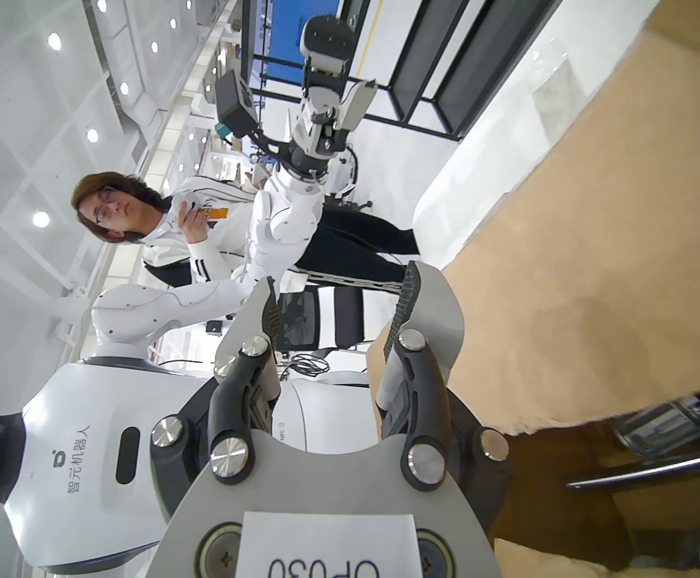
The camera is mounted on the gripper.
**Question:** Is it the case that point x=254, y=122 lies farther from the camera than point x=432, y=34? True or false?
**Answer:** false

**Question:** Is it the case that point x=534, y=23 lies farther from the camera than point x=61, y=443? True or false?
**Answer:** true

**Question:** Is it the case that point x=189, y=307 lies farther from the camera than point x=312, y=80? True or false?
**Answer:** true

